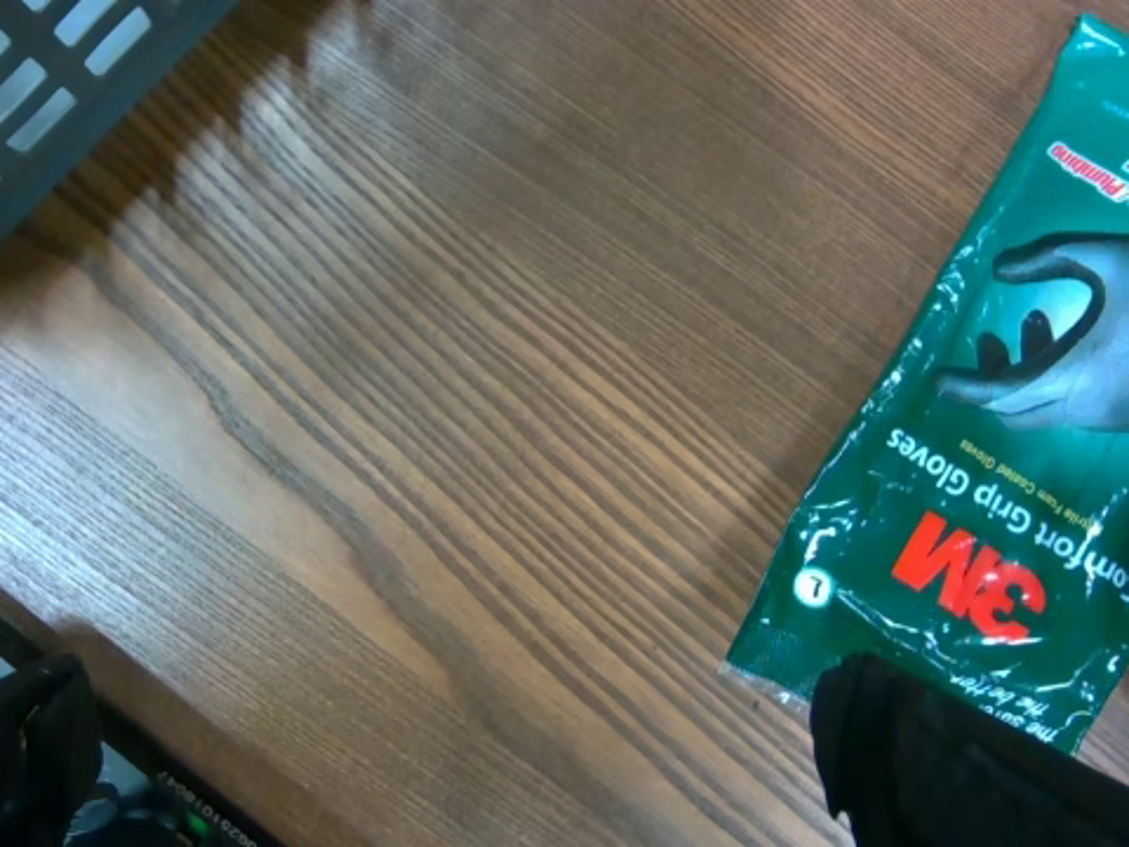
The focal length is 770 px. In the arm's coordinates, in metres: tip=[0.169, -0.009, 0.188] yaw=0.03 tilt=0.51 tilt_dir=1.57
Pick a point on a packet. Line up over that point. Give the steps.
Packet: pixel (1012, 490)
Going straight down, the gripper lands at: (455, 539)
Gap right in the image: about 0.210 m
Gap up in the image: about 0.021 m
Image right, in the arm's axes = (cos(yaw), sin(yaw)) = (cos(0.03), sin(0.03)) = (1.000, 0.030)
Image up, in the arm's axes = (-sin(yaw), cos(yaw)) = (-0.030, 1.000)
Move = gap right * image right + gap up * image up = 0.210 * (1.000, 0.030) + 0.021 * (-0.030, 1.000) = (0.209, 0.027) m
Goal = tip + move = (0.169, -0.009) + (0.209, 0.027) = (0.378, 0.018) m
Distance to move = sqrt(0.209^2 + 0.027^2) = 0.211 m
Lined up already (within 0.02 m)? 0.211 >= 0.02, so no
